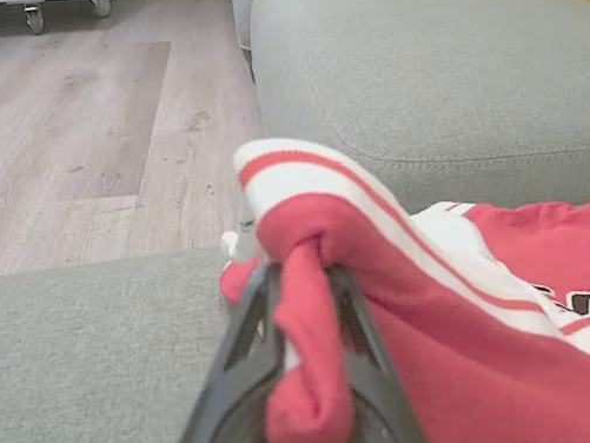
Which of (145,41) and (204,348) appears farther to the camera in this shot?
(145,41)

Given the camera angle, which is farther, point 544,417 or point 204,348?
point 204,348

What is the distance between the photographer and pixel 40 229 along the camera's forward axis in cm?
104.0

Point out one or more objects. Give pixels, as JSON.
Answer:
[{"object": "red fabric", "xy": [305, 352]}]

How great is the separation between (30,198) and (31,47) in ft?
4.042

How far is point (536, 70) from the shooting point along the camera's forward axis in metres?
0.596

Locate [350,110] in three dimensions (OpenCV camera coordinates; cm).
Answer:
(5.5, -11.1, 57.7)

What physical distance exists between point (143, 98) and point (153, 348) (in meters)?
1.479

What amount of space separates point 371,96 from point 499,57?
0.160m

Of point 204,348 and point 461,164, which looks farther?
point 461,164

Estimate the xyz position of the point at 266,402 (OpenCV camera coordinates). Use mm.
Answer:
(-4, 24, 76)

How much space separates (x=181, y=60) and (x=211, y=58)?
97 millimetres

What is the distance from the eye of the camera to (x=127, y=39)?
217.6 cm

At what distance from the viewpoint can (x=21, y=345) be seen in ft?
0.832

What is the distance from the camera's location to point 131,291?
292 millimetres

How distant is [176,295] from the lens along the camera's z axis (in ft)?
0.931

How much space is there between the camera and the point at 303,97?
0.669 meters

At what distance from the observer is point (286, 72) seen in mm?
788
